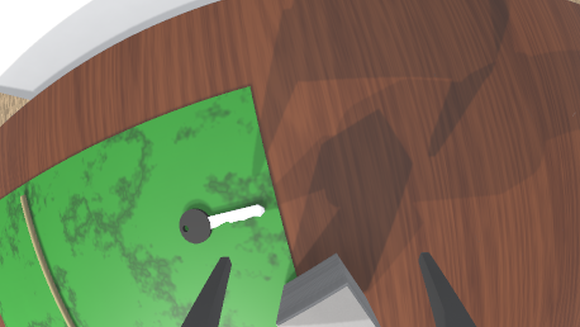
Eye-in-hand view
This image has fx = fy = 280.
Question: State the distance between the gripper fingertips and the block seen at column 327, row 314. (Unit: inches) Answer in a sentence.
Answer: The block seen at column 327, row 314 sits 1.0in from the gripper's fingertips.

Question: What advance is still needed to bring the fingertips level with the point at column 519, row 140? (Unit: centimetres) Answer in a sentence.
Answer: Counting only the direction the gripper points, the point at column 519, row 140 is ahead of the jaw tips by 6.6cm.

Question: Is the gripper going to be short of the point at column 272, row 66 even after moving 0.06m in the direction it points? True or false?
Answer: True

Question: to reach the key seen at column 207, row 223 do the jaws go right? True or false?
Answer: False

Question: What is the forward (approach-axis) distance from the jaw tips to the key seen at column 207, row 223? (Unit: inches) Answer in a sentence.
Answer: Only counting the approach direction, the key seen at column 207, row 223 is forward of the fingertip plane by 1.1in.

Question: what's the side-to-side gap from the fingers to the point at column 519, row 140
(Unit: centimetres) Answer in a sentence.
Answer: Lining my fingers up with the point at column 519, row 140 takes a sideways move of 14.3cm right.

